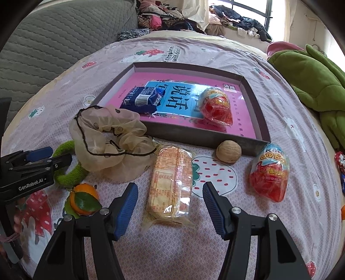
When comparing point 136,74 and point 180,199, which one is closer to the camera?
point 180,199

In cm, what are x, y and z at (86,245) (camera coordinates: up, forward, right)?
(-10.4, 9.4, -9.2)

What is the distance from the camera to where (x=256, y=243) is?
10.0 cm

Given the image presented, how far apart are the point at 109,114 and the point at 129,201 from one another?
103 millimetres

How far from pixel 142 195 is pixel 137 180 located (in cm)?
1.9

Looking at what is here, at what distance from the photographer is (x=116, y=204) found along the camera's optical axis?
83 millimetres

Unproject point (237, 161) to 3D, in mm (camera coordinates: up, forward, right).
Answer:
(-15, 165, 91)

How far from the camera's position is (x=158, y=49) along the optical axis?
0.429 metres

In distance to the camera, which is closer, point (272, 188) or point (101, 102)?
point (272, 188)

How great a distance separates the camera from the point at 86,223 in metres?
0.063

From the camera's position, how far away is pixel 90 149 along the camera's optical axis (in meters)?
0.116

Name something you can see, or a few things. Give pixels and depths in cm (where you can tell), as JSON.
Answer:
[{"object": "shallow tray", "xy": [207, 141], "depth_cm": 17.1}, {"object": "blue snack packet", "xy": [142, 101], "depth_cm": 19.8}, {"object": "beige scrunchie", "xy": [110, 140], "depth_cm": 14.7}, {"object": "cracker packet", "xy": [170, 183], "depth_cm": 11.8}, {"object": "wrapped red egg toy", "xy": [218, 107], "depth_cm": 16.9}, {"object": "green plush", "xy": [312, 79]}]

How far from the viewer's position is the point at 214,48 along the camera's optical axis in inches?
18.91

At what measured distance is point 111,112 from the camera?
0.142m

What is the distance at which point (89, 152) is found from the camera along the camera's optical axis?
114mm

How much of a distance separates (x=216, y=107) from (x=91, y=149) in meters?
0.164

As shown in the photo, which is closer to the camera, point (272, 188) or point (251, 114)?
point (272, 188)

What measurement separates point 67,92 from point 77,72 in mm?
170
